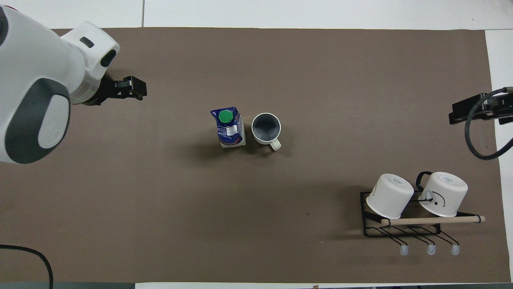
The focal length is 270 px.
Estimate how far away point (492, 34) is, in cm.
89.4
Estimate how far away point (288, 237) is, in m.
0.825
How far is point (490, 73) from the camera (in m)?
0.879
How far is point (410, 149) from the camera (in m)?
0.851
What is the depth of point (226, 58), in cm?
88.6
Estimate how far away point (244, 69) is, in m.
0.885
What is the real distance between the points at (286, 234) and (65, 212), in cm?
67.5
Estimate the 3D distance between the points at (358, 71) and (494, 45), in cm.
45.3
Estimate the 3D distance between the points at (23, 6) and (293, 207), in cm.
110.9
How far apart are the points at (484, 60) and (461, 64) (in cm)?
7.3
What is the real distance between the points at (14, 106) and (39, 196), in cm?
70.0
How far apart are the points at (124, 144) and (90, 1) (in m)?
0.506
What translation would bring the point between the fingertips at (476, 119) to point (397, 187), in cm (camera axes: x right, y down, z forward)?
-5.1, 15.3, 18.2
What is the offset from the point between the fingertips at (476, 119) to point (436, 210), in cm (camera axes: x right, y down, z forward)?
6.5, 21.8, 21.0
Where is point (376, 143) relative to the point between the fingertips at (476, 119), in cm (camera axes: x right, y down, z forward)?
-3.2, 4.2, 34.7
